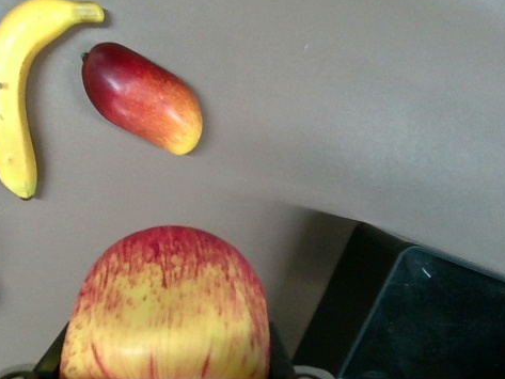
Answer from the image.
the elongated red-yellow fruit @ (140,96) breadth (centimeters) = 6.0
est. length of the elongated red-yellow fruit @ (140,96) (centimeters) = 11.6
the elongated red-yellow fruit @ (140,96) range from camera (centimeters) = 34.3
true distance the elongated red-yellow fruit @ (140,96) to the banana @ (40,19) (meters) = 0.111
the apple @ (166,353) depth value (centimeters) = 10.5
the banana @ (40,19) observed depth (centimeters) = 35.2
